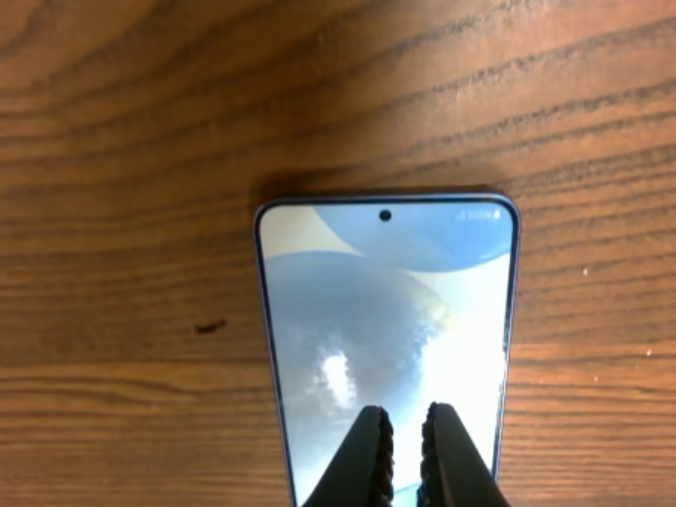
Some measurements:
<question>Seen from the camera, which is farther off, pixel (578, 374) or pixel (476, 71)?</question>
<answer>pixel (578, 374)</answer>
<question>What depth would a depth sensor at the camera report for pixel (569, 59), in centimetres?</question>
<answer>12.1 cm</answer>
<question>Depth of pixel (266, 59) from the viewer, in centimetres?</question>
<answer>12.9 cm</answer>
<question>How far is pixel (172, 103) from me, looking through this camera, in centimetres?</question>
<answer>13.6 cm</answer>
